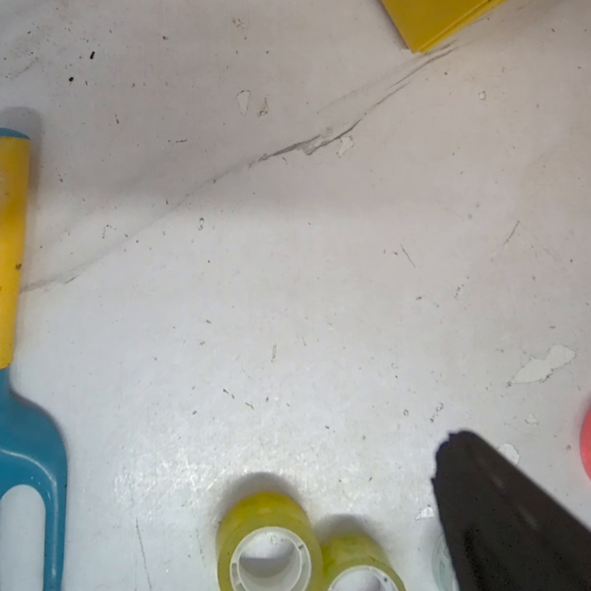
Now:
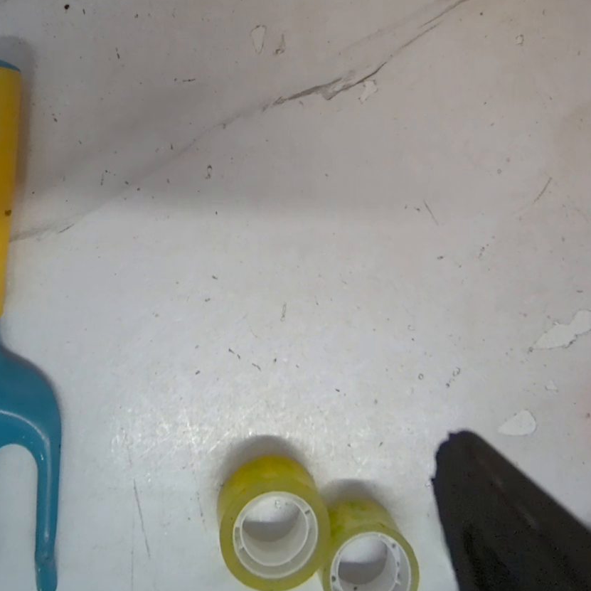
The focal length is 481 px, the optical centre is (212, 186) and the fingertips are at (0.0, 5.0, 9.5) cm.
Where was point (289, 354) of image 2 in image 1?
[280, 393]
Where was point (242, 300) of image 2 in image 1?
[234, 342]
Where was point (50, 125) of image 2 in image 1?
[56, 185]
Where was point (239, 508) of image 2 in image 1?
[235, 544]
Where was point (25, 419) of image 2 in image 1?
[34, 461]
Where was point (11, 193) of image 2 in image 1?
[21, 248]
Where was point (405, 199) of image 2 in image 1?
[384, 244]
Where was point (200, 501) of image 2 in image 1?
[200, 538]
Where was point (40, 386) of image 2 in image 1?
[48, 428]
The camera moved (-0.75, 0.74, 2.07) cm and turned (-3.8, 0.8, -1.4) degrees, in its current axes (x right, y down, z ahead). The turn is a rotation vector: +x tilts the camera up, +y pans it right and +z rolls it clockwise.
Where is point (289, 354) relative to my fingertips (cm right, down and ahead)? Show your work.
In image 1: (280, 393)
Lens distortion: small
Corrected for the turn = (280, 393) rotated by (3.8, -0.8, 1.4) degrees = (267, 357)
Disparity in x = 267 − 289 = -22 px
Pixels from centre = 267 − 212 = 55 px
Depth = (focal length × move right − pixels from centre × move ahead) ÷ disparity = (481 × (-0.75) − 55 × 2.07) ÷ (-22) = (-360.75 − 113.85) ÷ (-22) = -474.6 ÷ (-22) = 21.6 cm
Right of the camera ≈ 3.5 cm
Down from the camera ≈ 7.1 cm
From the fingertips = (right, down, depth) − fingertips = (3.5, 7.1, 21.6) − (0.0, 5.0, 9.5) = (3.5, 2.1, 12.1) cm
Would closing now pinch that exact spot? no
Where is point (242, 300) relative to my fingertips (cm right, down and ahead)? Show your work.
In image 1: (234, 342)
Lens distortion: small
Corrected for the turn = (234, 342) rotated by (3.8, -0.8, 1.4) degrees = (224, 308)
Disparity in x = 224 − 242 = -18 px
Pixels from centre = 224 − 212 = 12 px
Depth = (focal length × move right − pixels from centre × move ahead) ÷ disparity = (481 × (-0.75) − 12 × 2.07) ÷ (-18) = (-360.75 − 24.84) ÷ (-18) = -385.59 ÷ (-18) = 21.4 cm
Right of the camera ≈ 1.3 cm
Down from the camera ≈ 4.8 cm
From the fingertips = (right, down, depth) − fingertips = (1.3, 4.8, 21.4) − (0.0, 5.0, 9.5) = (1.3, -0.2, 11.9) cm
Would closing now pinch that exact spot? no
